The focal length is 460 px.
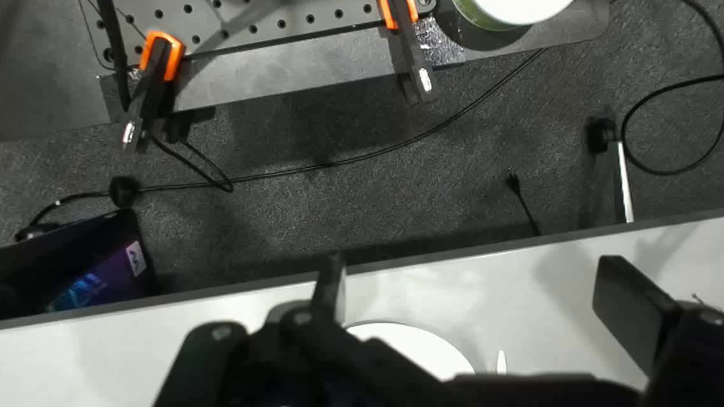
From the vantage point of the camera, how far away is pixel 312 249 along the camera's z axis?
4.289ft

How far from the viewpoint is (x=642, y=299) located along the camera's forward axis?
5.00 inches

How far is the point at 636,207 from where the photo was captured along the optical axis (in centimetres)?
124.6

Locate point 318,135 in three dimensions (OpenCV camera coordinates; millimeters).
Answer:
(-114, -179, 1229)

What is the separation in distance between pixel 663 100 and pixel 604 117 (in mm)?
154

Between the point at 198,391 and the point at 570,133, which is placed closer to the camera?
the point at 198,391

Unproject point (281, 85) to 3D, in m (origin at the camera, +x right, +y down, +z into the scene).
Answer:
(-0.075, -0.112, 0.442)

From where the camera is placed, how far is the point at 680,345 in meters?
0.094

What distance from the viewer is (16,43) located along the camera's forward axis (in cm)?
43.4

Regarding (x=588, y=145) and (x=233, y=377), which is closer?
(x=233, y=377)

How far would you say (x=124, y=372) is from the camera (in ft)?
1.712

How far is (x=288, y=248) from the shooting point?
1308mm

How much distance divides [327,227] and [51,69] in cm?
89.3

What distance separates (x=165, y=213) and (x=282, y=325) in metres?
1.287

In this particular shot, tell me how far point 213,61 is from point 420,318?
0.333m

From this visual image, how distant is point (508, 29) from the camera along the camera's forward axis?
0.392m

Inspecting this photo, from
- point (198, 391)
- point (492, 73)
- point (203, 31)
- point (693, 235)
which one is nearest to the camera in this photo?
point (198, 391)

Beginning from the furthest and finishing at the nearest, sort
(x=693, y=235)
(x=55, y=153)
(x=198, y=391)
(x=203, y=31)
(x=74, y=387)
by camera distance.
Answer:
1. (x=55, y=153)
2. (x=74, y=387)
3. (x=693, y=235)
4. (x=203, y=31)
5. (x=198, y=391)

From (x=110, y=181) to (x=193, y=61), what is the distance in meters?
0.988

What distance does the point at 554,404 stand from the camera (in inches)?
3.41

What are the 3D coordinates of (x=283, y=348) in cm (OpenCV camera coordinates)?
(-1.9, 3.5, 11.1)

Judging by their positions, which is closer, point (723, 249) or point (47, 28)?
point (47, 28)

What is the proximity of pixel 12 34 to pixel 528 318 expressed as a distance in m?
0.574
